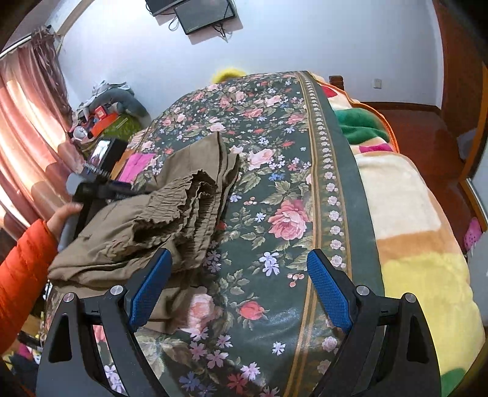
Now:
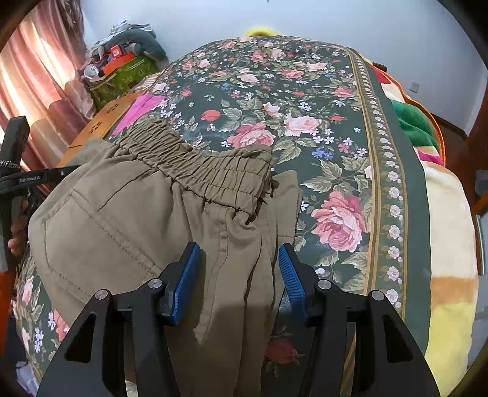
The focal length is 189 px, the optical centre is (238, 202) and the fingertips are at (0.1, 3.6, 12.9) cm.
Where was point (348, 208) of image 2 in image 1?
[294, 209]
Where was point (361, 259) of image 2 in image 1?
[307, 241]
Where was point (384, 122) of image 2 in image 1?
[327, 134]
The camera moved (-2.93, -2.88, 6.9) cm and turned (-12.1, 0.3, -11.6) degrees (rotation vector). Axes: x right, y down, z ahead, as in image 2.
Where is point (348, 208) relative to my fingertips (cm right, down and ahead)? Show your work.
Match in image 1: (294, 209)
Lens distortion: too large to triangulate
Depth ≈ 14.3 cm
Right of the camera ≈ 9.4 cm
Down from the camera ≈ 0.5 cm
From the fingertips = (right, down, depth) − fingertips = (9.4, 0.5, 14.3) − (0.1, 3.6, 12.9) = (9.3, -3.1, 1.4) cm
Between the fingers? no
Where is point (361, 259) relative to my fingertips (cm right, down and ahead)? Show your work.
Match in image 1: (307, 241)
Lens distortion: too large to triangulate
Depth ≈ 11.4 cm
Right of the camera ≈ 9.1 cm
Down from the camera ≈ 4.2 cm
From the fingertips = (right, down, depth) − fingertips = (9.1, 4.2, 11.4) − (0.1, 3.6, 12.9) = (9.0, 0.6, -1.5) cm
Between the fingers? no
